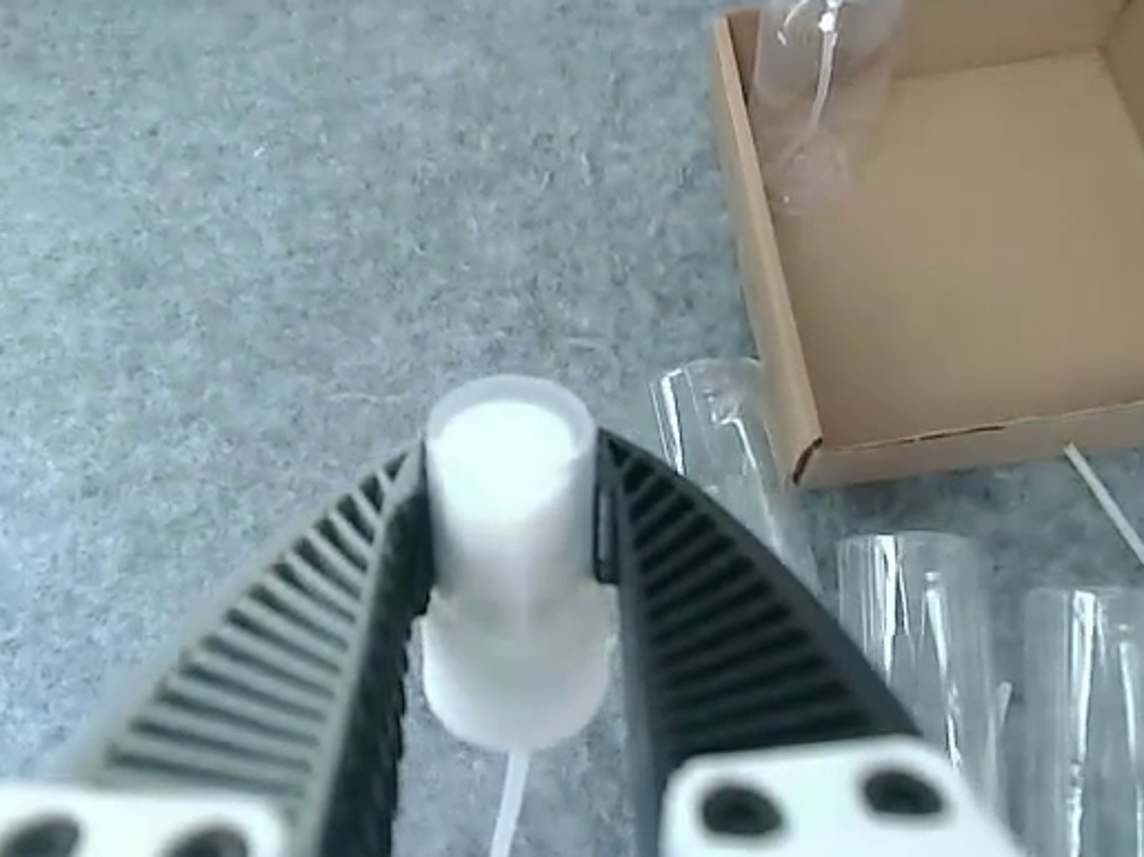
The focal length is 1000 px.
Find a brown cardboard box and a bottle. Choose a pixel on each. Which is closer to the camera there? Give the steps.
Brown cardboard box: at (1040, 274), depth ~ 34.7 cm
Bottle: at (831, 16), depth ~ 28.9 cm
Depths: 28.9 < 34.7
Closer to the camera: bottle
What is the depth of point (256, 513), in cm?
34.2
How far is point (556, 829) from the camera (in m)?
0.291
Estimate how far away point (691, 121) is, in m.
0.390
